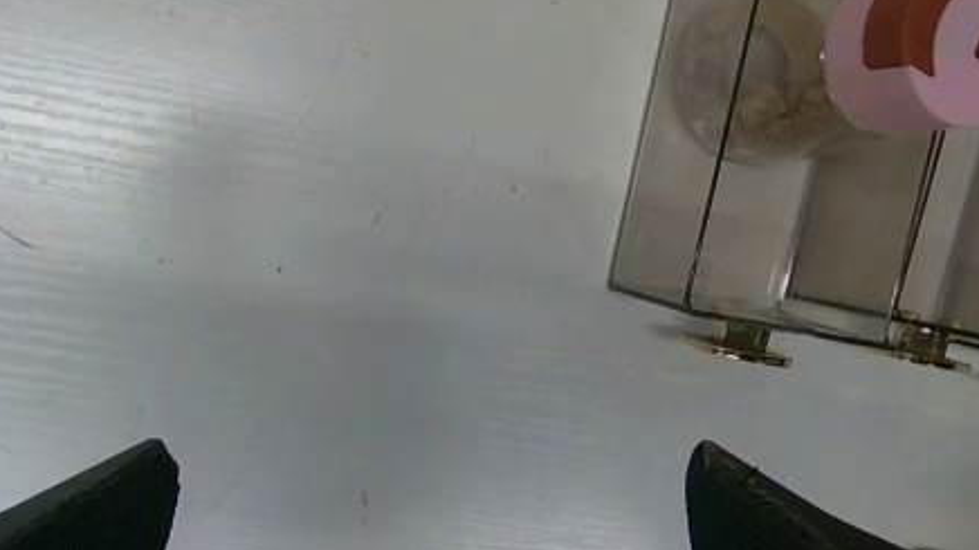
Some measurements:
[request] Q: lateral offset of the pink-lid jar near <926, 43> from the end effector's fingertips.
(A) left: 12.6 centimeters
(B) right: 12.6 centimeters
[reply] (B)
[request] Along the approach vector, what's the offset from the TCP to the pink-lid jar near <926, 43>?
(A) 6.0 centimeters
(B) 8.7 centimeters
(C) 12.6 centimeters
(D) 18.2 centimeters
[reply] (C)
